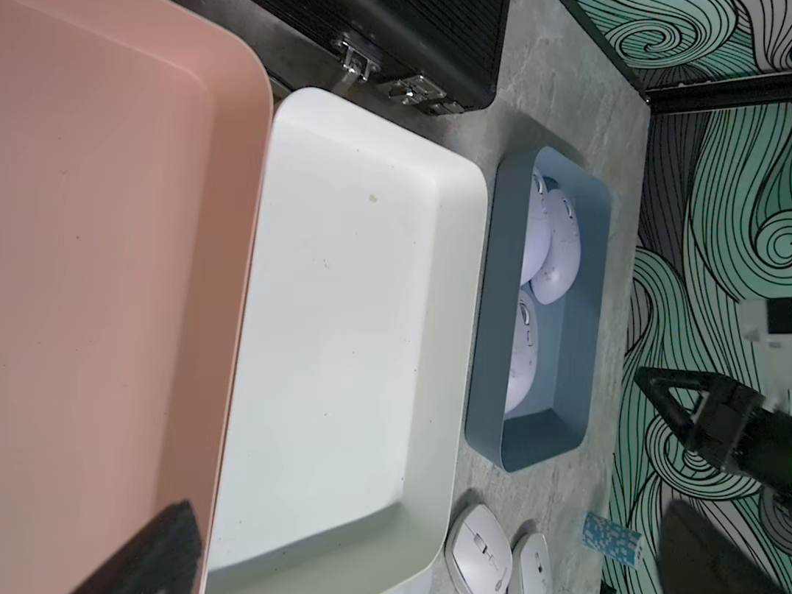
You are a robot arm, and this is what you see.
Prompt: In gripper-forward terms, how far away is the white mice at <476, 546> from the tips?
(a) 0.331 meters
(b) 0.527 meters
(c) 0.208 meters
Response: (c) 0.208 meters

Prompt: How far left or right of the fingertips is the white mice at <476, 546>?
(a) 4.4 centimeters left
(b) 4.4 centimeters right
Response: (b) 4.4 centimeters right

